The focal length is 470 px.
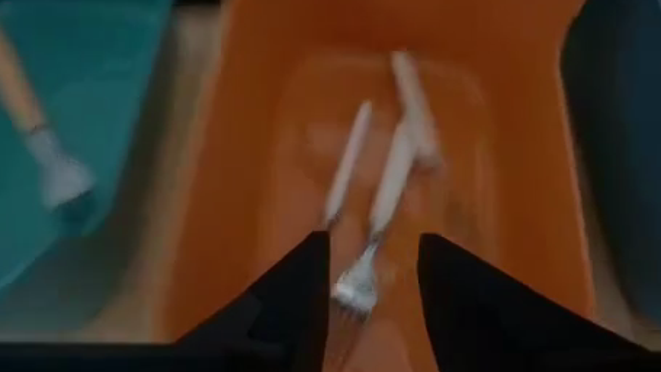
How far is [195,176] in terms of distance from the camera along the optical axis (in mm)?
183

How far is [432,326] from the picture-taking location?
9.6 cm

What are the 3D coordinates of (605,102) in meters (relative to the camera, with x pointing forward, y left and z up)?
(0.296, -0.177, 0.054)

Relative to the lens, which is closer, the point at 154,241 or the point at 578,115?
the point at 154,241

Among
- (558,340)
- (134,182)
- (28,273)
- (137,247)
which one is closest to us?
(558,340)

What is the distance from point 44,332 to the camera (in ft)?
0.805

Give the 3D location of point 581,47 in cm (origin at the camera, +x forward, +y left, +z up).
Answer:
(32.6, -17.8, 9.8)

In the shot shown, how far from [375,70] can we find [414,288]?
16.0 centimetres

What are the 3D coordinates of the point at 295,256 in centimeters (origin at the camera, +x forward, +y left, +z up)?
(9.1, 0.7, -1.4)

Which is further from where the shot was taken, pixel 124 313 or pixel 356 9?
pixel 356 9

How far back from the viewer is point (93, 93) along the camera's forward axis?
0.326 meters

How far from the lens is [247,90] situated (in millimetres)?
247

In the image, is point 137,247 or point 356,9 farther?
point 356,9

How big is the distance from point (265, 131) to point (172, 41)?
8.9 centimetres

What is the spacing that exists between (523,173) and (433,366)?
12.9 centimetres

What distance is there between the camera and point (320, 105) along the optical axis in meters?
0.331

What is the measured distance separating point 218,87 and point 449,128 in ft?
0.601

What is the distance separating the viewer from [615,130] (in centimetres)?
28.6

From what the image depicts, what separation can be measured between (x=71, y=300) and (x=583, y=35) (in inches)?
13.95

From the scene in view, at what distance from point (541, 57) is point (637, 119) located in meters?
0.065

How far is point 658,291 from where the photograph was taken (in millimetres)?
263

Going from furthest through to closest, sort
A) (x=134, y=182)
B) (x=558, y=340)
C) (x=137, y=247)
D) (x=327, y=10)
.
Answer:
(x=327, y=10), (x=137, y=247), (x=134, y=182), (x=558, y=340)

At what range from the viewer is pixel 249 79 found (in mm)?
249
